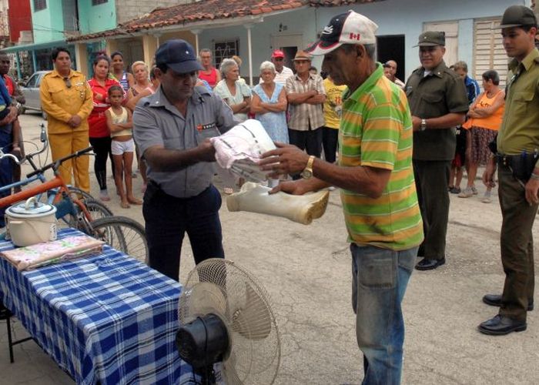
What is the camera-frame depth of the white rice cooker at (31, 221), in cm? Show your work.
Opposite edges: (5, 221), (57, 221)
True size parallel to the image plane ≈ 30.8 cm
Size in the image = 57 - 5 = 52 px
Focal length ≈ 550 px
Distance from the camera = focal length × true size / size in the image = 550 × 30.8 / 52 = 325.8 cm
